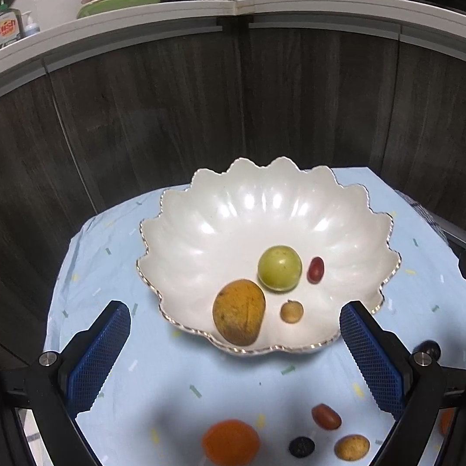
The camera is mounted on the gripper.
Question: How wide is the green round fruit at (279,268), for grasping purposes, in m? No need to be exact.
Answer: Close to 0.05 meters.

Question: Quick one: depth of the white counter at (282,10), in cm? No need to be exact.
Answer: Maybe 39 centimeters.

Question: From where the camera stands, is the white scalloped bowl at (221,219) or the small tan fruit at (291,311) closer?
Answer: Pretty sure it's the small tan fruit.

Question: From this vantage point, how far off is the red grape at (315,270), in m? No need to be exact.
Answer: The camera is 0.29 meters from the red grape at (315,270).

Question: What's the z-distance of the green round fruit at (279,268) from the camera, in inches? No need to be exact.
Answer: I'd estimate 10 inches.

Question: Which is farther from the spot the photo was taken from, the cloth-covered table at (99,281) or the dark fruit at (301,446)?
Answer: Probably the cloth-covered table.

